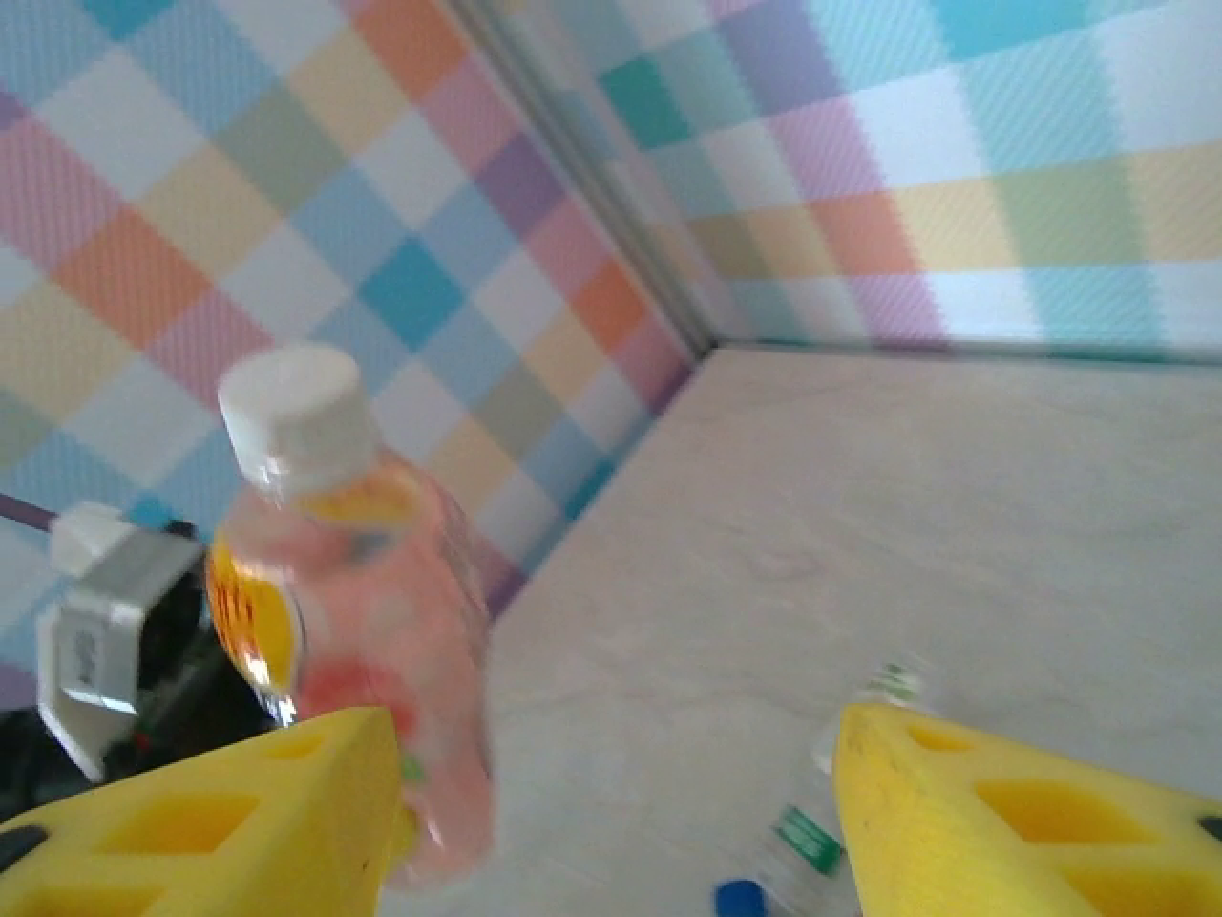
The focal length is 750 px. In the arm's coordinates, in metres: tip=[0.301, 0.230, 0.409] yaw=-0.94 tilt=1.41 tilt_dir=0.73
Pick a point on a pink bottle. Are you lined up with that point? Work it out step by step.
Pink bottle: pixel (346, 597)
Where the gripper would land if lowered vertically: below the picture
Error right in the picture ≈ -0.076 m
Error up in the picture ≈ 0.067 m
Picture right, in the arm's axes = (cos(yaw), sin(yaw)) = (cos(-0.94), sin(-0.94)) = (0.590, -0.808)
Picture up, in the arm's axes = (-sin(yaw), cos(yaw)) = (0.808, 0.590)
Move = error right × picture right + error up × picture up = -0.076 × (0.590, -0.808) + 0.067 × (0.808, 0.590) = (0.009, 0.101) m
Goal = tip + move = (0.301, 0.230) + (0.009, 0.101) = (0.310, 0.331) m
Distance to move = √(0.009² + 0.101²) = 0.101 m
Lined up (within 0.02 m)? 0.101 ≥ 0.02, so no
